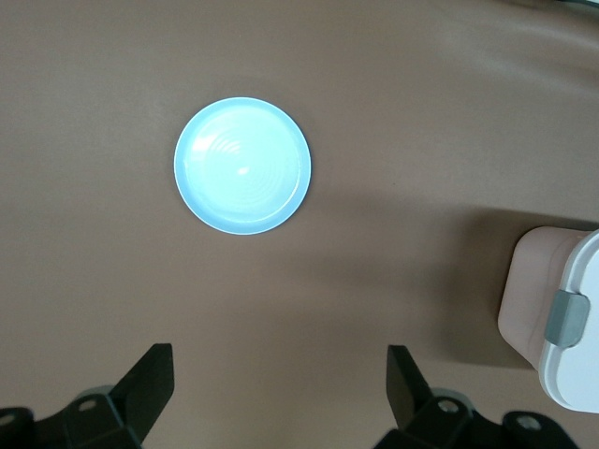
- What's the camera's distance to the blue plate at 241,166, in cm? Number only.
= 50.6
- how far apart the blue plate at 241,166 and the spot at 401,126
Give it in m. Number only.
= 0.235
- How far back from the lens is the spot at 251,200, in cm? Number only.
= 51.6
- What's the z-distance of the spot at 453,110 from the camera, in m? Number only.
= 0.522
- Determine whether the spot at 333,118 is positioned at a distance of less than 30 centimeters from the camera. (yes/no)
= no
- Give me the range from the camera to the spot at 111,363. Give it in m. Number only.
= 0.544
